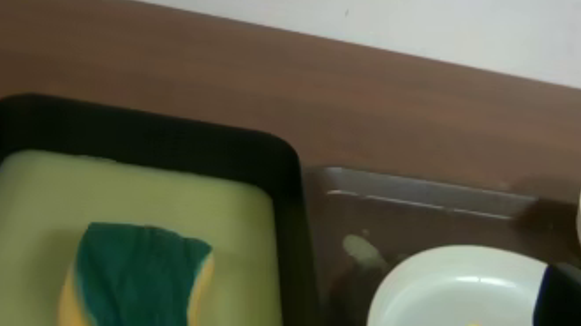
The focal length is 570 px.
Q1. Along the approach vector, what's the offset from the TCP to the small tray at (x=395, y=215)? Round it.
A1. Approximately 25 cm.

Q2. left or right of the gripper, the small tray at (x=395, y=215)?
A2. Should be right.

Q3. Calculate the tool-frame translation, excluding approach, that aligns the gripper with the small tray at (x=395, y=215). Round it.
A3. Move the gripper 10 cm right and 18 cm down.

